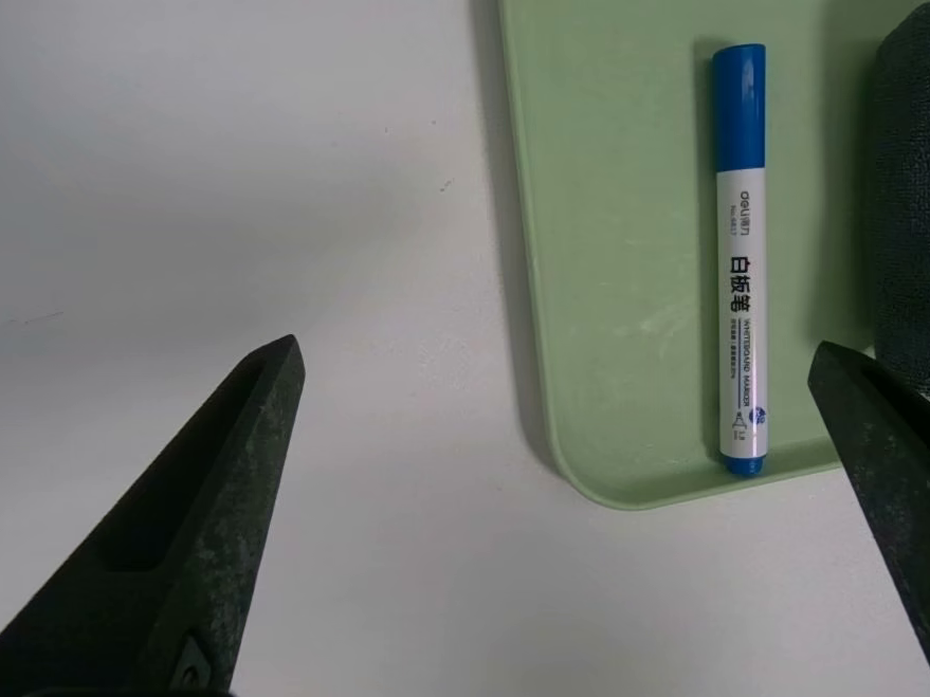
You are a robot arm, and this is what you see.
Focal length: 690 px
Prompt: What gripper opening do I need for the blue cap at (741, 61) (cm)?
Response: 1.6

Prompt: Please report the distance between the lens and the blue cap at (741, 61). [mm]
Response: 213

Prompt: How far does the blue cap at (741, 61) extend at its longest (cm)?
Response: 3.7

